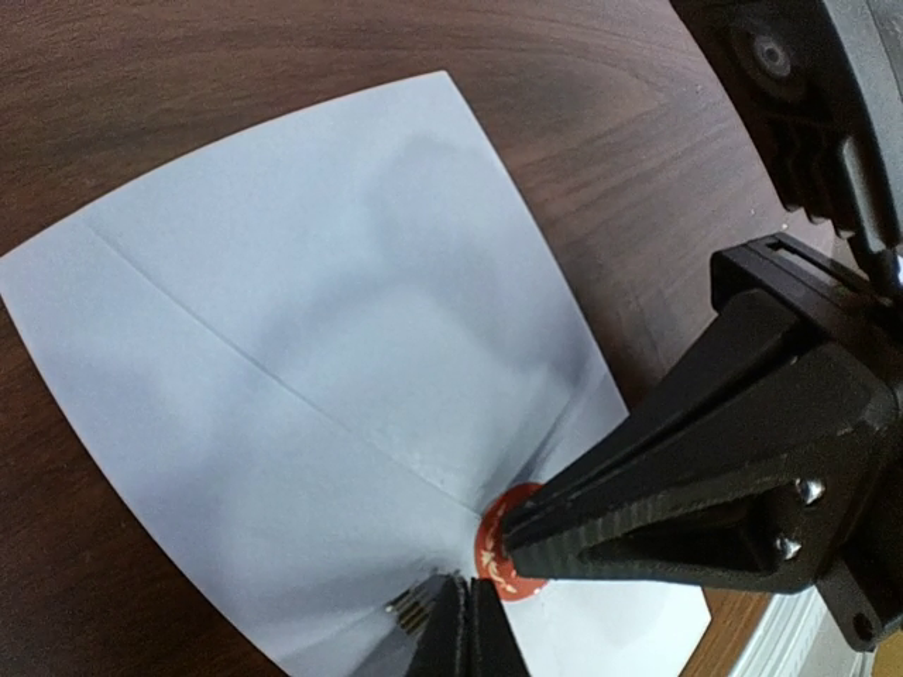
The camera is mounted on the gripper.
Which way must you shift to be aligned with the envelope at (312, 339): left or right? Looks like left.
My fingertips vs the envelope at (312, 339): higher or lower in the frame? In the frame, the fingertips appear lower than the envelope at (312, 339).
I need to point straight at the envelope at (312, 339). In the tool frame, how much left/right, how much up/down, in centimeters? Move the gripper 3.0 cm left and 5.3 cm up.
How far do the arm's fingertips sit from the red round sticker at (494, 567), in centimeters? 1.1 cm.
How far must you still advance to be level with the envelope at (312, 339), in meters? Close to 0.016 m.
